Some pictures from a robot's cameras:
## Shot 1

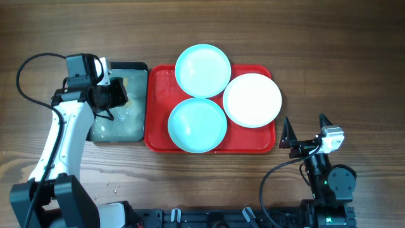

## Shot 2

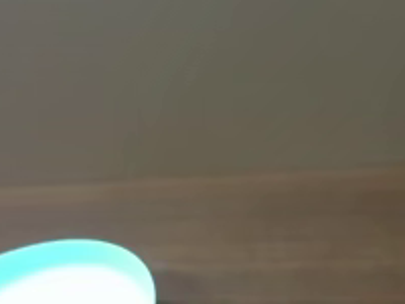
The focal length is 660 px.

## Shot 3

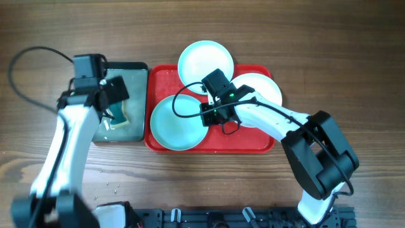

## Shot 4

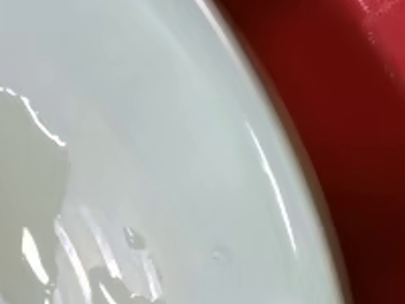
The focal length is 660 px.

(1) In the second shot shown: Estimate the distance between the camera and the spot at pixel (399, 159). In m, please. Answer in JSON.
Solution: {"estimate_m": 0.589}
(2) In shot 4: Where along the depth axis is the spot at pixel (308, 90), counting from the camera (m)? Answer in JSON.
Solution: {"estimate_m": 0.093}
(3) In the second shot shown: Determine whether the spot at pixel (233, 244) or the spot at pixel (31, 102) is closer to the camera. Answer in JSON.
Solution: {"estimate": "spot at pixel (233, 244)"}
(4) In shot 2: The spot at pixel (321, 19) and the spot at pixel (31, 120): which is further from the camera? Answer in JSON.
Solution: {"estimate": "spot at pixel (31, 120)"}
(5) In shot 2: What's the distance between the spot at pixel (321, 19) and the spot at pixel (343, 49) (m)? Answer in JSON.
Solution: {"estimate_m": 0.032}
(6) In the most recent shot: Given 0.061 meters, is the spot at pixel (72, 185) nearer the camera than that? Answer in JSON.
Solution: {"estimate": false}
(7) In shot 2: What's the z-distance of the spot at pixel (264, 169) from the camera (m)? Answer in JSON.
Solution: {"estimate_m": 0.646}
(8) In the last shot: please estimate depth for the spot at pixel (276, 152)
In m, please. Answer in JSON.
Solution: {"estimate_m": 0.093}
